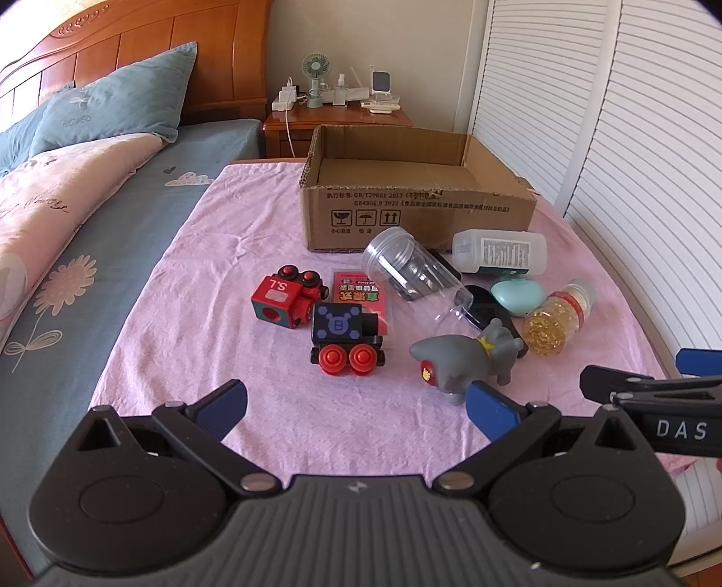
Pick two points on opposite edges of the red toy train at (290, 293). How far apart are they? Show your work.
Real size ≈ 5.4 cm
Edge pixels: (270, 322), (307, 270)
Apparent size = √((307 - 270)² + (322 - 270)²) = 64 px
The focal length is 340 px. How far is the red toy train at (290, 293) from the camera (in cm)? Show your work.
Depth = focal length × real size / apparent size = 340 × 5.4 / 64 = 28.7 cm
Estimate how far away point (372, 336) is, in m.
0.240
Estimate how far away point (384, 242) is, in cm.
27.3
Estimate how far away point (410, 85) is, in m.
1.178
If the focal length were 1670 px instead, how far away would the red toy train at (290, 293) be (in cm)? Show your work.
Depth = focal length × real size / apparent size = 1670 × 5.4 / 64 = 140.9 cm
